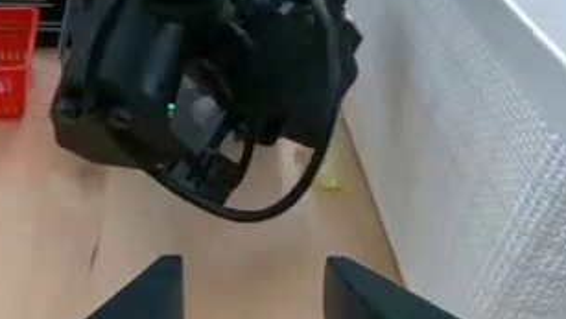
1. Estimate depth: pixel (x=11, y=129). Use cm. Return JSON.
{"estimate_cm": 48.6}
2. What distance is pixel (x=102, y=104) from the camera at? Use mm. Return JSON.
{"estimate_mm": 256}
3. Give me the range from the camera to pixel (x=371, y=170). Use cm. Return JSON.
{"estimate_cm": 47.7}
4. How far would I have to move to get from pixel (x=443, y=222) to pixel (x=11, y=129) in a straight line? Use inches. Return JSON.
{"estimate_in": 13.9}
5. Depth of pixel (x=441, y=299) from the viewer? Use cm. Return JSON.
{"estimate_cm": 35.5}
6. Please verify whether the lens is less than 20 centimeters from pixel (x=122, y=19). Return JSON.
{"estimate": false}
